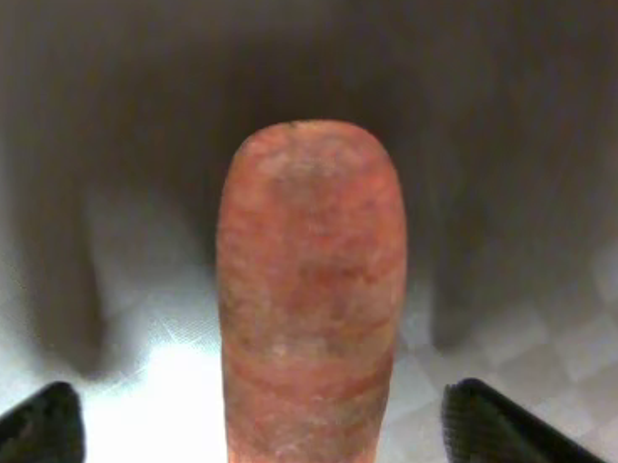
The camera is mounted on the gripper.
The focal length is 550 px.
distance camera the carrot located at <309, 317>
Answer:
The camera is 0.074 meters from the carrot located at <309, 317>.
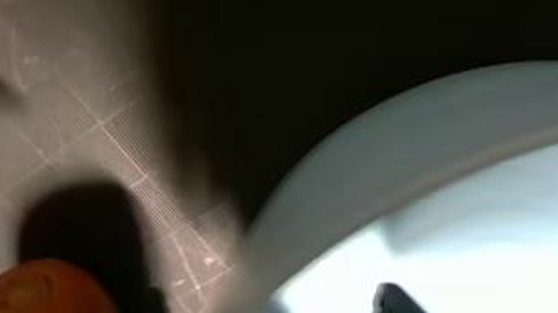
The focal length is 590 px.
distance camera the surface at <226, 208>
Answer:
The camera is 0.111 meters from the surface at <226, 208>.
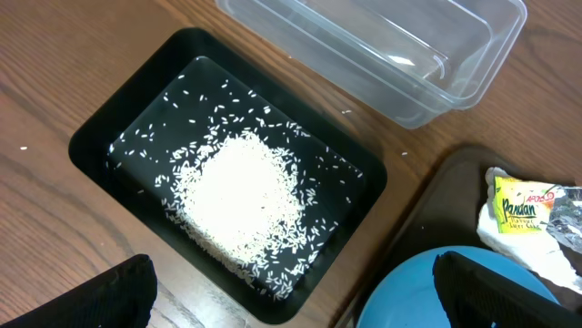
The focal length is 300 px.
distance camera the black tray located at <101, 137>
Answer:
The camera is 0.306 meters from the black tray located at <101, 137>.
